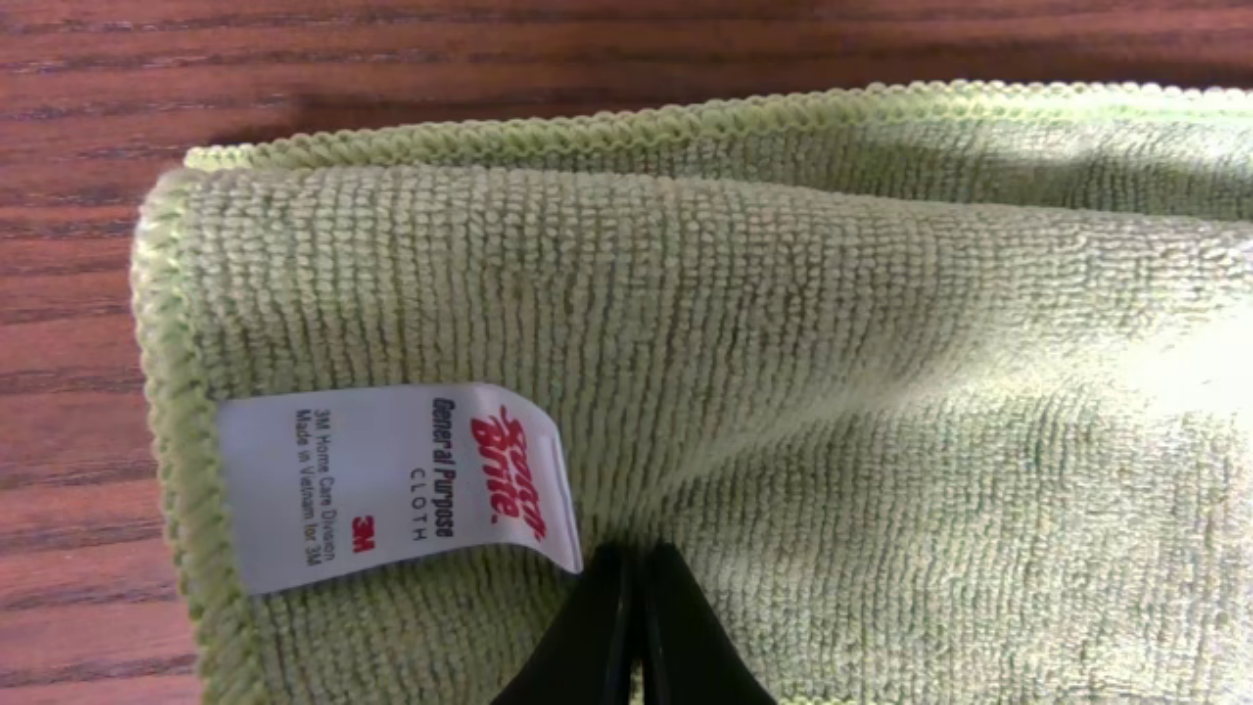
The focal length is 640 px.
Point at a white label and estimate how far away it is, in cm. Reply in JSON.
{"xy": [392, 488], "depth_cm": 8.2}
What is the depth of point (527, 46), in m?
0.089
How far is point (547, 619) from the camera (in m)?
0.090
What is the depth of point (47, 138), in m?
0.083
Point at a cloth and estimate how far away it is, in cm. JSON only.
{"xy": [823, 335], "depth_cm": 8.3}
